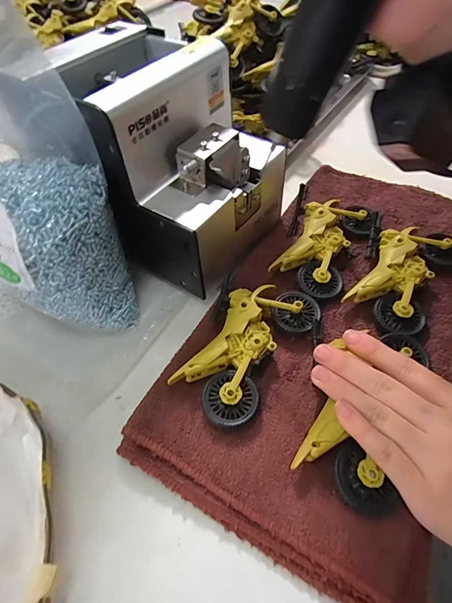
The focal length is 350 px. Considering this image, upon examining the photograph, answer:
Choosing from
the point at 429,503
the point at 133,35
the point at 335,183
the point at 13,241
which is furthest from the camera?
the point at 335,183

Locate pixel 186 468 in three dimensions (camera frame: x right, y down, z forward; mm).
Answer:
(-24, 101, 213)

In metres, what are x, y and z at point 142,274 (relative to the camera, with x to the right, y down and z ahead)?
(-0.076, -0.025, 0.322)

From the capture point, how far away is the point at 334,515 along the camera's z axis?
0.196 metres

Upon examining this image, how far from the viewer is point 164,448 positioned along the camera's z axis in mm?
219

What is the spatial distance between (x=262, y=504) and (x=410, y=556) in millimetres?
80

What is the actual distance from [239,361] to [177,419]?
56 millimetres

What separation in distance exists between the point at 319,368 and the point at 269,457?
0.210 feet

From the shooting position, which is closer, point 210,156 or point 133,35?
point 210,156

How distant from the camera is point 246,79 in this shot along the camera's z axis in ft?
1.352

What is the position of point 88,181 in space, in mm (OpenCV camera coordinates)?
(-91, -80, 231)

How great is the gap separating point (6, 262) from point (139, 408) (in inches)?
4.99

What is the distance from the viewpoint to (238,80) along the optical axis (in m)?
0.407

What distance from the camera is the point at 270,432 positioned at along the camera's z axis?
227 mm

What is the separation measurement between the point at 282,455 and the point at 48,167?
24.0 cm

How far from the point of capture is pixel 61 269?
0.230 metres

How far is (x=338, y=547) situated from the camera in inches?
7.32

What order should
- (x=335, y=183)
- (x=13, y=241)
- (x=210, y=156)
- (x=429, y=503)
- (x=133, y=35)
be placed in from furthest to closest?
(x=335, y=183)
(x=133, y=35)
(x=210, y=156)
(x=13, y=241)
(x=429, y=503)

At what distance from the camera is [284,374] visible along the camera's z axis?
25.1 cm

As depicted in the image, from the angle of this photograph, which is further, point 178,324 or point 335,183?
point 335,183

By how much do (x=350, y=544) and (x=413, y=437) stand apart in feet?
0.218

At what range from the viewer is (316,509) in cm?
19.8

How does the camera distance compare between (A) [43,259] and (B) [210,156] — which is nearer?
(A) [43,259]
